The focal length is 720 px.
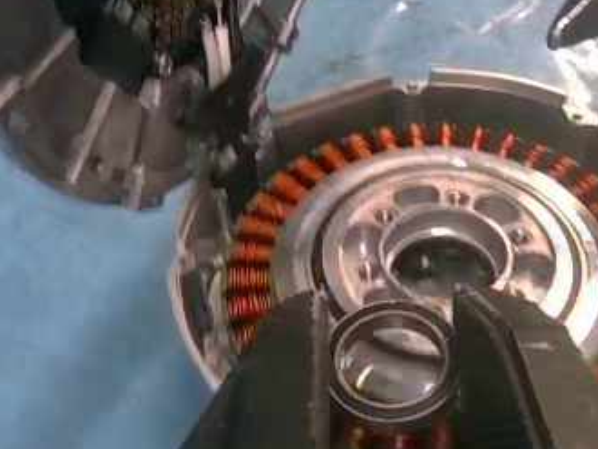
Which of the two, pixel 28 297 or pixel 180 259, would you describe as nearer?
pixel 180 259

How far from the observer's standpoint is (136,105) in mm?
111

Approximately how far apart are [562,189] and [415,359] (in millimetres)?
48

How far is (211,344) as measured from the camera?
0.375 ft

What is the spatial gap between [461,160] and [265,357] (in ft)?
0.247

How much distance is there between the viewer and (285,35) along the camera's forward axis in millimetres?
139

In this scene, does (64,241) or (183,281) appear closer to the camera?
(183,281)

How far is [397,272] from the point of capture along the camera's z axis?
4.94 inches

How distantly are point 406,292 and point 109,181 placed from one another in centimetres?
5.1

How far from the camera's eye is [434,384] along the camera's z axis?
4.30 inches

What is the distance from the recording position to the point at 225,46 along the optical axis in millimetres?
128

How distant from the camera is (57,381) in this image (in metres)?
0.145

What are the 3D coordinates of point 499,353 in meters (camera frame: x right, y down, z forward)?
(0.023, 0.015, 0.082)

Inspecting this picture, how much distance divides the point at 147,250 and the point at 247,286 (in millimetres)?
51

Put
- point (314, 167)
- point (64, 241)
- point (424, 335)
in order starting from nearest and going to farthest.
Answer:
1. point (424, 335)
2. point (314, 167)
3. point (64, 241)

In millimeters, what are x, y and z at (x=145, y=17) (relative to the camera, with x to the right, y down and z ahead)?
(-23, -31, 110)

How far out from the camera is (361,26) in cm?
23.0

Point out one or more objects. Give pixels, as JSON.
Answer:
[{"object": "small metal ring", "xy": [348, 382]}]
